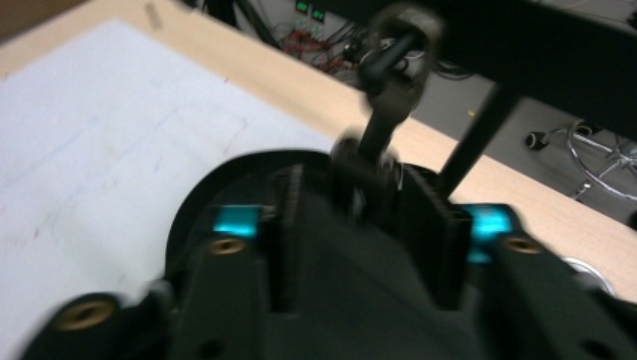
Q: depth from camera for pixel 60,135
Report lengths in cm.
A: 30.5 cm
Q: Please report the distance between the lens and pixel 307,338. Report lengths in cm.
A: 21.5 cm
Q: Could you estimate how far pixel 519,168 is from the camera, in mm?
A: 1052 mm
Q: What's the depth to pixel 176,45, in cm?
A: 39.7 cm
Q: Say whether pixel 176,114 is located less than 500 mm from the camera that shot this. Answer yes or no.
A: yes
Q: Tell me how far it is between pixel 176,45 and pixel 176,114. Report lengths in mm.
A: 133 mm
